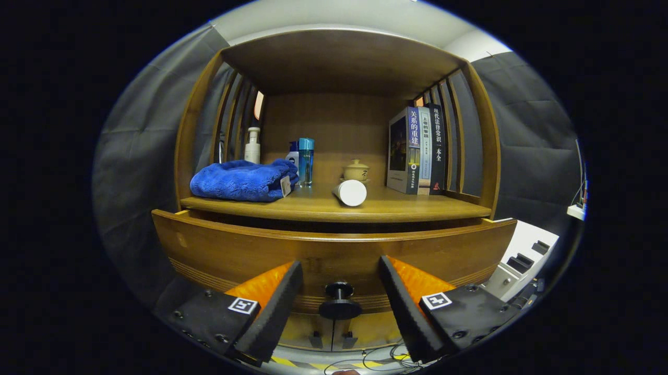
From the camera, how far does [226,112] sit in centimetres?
30.2

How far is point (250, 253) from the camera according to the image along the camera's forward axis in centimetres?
13.7

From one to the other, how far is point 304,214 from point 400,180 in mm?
302

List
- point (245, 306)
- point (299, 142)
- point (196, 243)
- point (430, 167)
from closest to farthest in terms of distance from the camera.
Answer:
point (245, 306), point (196, 243), point (430, 167), point (299, 142)

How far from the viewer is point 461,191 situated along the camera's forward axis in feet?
1.04

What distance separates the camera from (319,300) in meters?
0.14

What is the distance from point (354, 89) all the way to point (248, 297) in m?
0.64

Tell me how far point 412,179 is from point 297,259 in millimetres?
338

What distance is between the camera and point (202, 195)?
0.738 feet

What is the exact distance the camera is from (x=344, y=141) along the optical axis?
21.39 inches

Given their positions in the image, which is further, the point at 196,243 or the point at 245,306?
the point at 196,243

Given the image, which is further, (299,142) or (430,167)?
(299,142)

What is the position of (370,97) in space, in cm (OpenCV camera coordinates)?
(11.4, -39.9, 51.5)

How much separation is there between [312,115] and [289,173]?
1.055 feet

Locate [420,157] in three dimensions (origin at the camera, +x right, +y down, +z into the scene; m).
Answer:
(0.196, -0.103, 0.368)

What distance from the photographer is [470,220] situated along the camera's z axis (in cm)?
21.7

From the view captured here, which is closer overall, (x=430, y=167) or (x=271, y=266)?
(x=271, y=266)

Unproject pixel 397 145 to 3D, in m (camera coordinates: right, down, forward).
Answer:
(0.166, -0.159, 0.447)

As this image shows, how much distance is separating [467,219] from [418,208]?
0.09m

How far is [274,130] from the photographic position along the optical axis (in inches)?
20.82

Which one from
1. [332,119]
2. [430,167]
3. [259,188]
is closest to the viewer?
[259,188]

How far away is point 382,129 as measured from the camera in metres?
0.54

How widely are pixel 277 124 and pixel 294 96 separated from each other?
0.450ft
